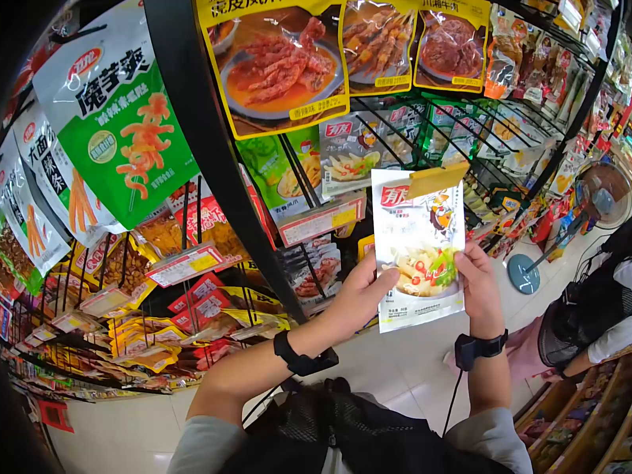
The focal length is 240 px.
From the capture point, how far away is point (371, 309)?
0.963ft

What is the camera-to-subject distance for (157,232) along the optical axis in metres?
0.46

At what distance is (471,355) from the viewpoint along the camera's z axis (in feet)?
1.02

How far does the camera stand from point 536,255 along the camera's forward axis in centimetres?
163.1

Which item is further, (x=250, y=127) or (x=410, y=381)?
(x=410, y=381)

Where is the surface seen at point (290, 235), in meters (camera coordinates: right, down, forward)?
(-0.028, -0.002, 0.266)

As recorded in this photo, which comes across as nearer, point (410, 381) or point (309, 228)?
point (309, 228)

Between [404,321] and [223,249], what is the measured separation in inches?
14.93

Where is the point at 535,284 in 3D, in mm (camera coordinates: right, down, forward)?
(2059, 466, 1575)

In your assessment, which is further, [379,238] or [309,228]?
[379,238]

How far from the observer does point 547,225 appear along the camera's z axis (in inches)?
62.02

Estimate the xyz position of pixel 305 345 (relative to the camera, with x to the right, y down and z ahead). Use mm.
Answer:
(-17, 144, 303)

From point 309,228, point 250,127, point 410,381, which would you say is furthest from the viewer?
point 410,381

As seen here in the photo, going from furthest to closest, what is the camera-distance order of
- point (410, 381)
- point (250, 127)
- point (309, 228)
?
point (410, 381) → point (250, 127) → point (309, 228)

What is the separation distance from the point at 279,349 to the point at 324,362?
8.5 centimetres

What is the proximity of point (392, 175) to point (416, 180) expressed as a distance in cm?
5.4

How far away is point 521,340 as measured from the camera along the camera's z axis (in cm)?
83.7

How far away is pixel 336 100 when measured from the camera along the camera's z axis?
0.960ft

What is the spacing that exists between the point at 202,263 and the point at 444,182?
31.1cm

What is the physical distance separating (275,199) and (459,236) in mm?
394

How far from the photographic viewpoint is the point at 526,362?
2.595 ft

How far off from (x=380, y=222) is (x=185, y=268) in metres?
0.25

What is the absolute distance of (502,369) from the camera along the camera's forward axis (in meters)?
0.28
